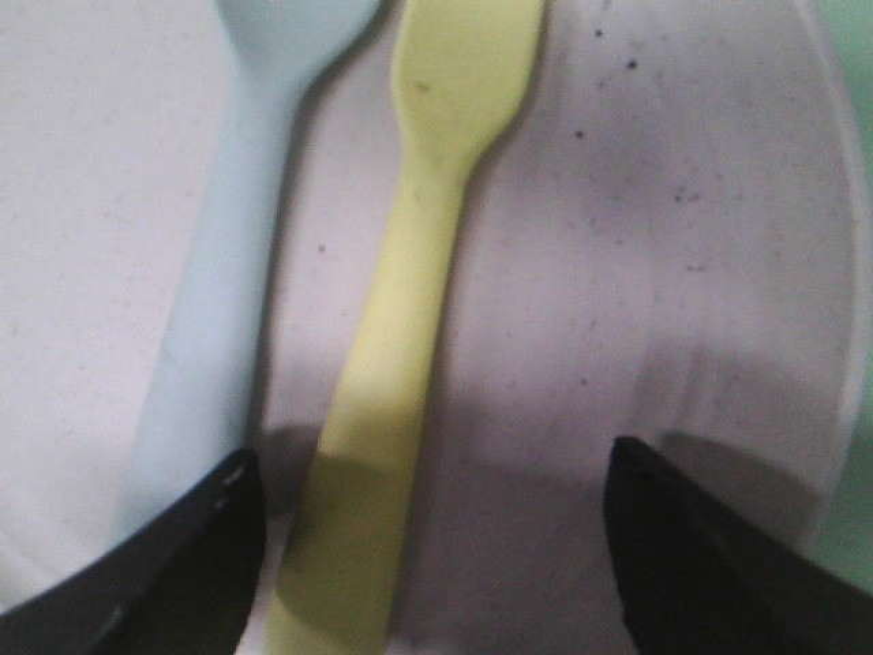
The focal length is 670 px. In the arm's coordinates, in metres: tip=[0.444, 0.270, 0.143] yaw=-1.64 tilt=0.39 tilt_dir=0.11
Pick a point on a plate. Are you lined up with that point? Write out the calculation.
Plate: at (662, 262)
Where the gripper would land: (452, 483)
Gap right in the image ≈ 0.040 m
Gap up in the image ≈ 0.041 m
Image right, in the arm's axes = (cos(yaw), sin(yaw)) = (cos(-1.64), sin(-1.64)) = (-0.069, -0.998)
Image up, in the arm's axes = (-sin(yaw), cos(yaw)) = (0.998, -0.069)
Move = gap right · image right + gap up · image up = 0.040 · (-0.069, -0.998) + 0.041 · (0.998, -0.069) = (0.038, -0.043) m
Target = tip + move = (0.444, 0.270) + (0.038, -0.043) = (0.482, 0.227) m
Length of the move = √(0.038² + (-0.043)²) = 0.057 m
Lined up (within 0.02 m)? 0.057 ≥ 0.02, so no
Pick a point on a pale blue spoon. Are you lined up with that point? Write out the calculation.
Pale blue spoon: at (283, 41)
Where the gripper would land: (452, 483)
Gap right in the image ≈ -0.027 m
Gap up in the image ≈ 0.080 m
Image right, in the arm's axes = (cos(yaw), sin(yaw)) = (cos(-1.64), sin(-1.64)) = (-0.069, -0.998)
Image up, in the arm's axes = (-sin(yaw), cos(yaw)) = (0.998, -0.069)
Move = gap right · image right + gap up · image up = -0.027 · (-0.069, -0.998) + 0.080 · (0.998, -0.069) = (0.082, 0.021) m
Target = tip + move = (0.444, 0.270) + (0.082, 0.021) = (0.526, 0.291) m
Length of the move = √(0.082² + 0.021²) = 0.085 m
Lined up (within 0.02 m)? 0.085 ≥ 0.02, so no
